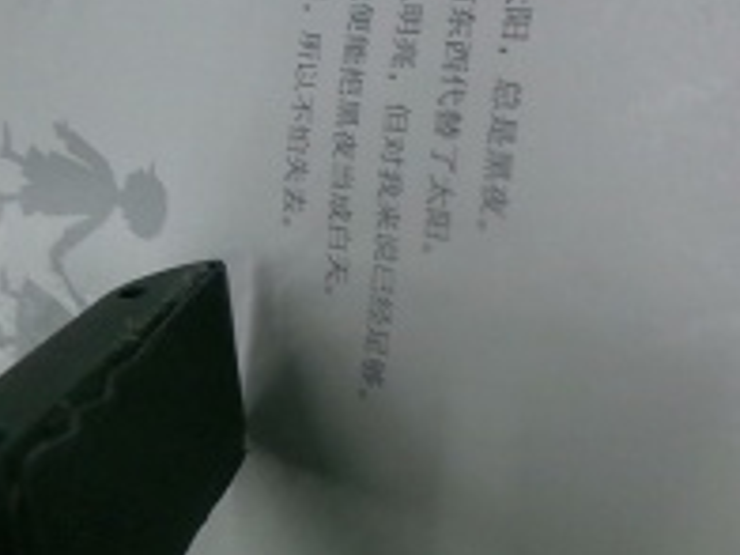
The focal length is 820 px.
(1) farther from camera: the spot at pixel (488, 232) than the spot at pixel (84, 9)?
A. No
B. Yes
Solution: A
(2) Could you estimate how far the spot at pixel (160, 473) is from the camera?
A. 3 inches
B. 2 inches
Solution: A
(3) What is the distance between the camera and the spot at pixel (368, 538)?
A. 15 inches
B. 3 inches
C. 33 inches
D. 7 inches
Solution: B
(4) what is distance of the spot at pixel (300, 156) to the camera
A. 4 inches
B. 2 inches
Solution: A
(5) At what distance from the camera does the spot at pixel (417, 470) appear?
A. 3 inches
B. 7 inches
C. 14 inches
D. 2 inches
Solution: A
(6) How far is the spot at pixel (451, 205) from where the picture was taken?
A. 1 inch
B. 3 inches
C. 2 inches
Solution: B
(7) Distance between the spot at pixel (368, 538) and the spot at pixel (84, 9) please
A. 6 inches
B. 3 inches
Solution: B
